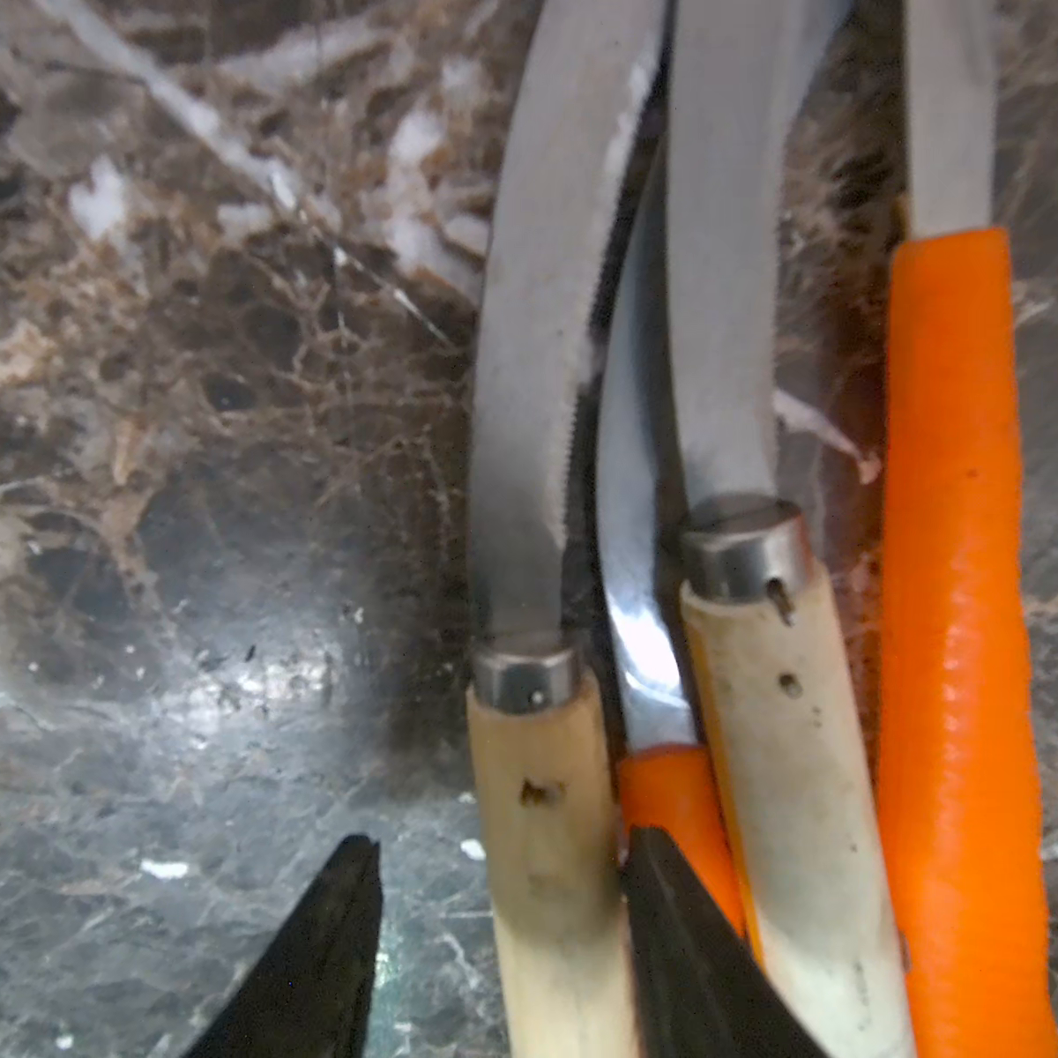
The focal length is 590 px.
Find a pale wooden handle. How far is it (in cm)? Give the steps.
Location: (539, 758)
Edges: (488, 881), (616, 865)
Apparent span = √((616 - 488)² + (881 - 865)²) = 129 px
Actual span ≈ 1.9 cm
Distance = focal length × actual span / apparent span = 590 × 1.9 / 129 = 8.7 cm
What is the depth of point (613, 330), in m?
0.085
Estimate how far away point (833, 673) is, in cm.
8.3
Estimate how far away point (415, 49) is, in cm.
7.5
